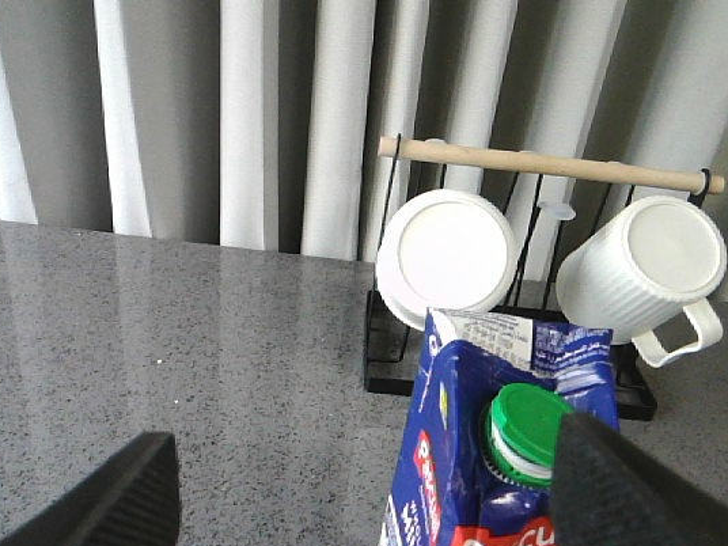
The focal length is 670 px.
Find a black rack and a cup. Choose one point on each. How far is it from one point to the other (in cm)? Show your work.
Black rack: at (386, 336), depth ≈ 56.1 cm
Cup: at (648, 268), depth ≈ 42.2 cm
Offset in the image plane ≈ 17.1 cm
Depth offset = 56.1 − 42.2 = 13.9 cm
Straight-line distance = √(offset in the image plane² + depth offset²) = √(17.1² + 13.9²) = 22.0 cm
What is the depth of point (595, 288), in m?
0.46
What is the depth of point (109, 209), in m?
0.71
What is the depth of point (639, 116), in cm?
62.7
